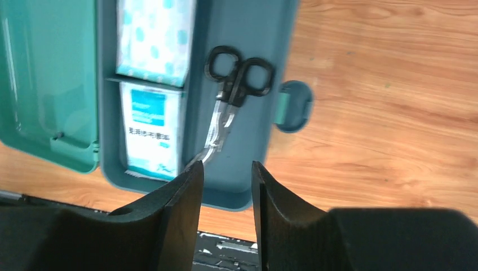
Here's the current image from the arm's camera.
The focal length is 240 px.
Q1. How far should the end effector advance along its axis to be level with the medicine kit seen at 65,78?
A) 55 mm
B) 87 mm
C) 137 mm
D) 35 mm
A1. C)

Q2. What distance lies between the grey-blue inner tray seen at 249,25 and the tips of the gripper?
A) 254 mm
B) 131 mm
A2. B)

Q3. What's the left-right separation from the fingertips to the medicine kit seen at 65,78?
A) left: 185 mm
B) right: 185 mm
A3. A)

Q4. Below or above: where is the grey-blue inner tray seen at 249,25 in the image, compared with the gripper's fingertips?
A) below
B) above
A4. B)

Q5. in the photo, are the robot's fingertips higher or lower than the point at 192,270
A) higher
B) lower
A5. A)

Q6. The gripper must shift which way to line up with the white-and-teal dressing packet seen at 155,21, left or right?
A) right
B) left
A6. B)

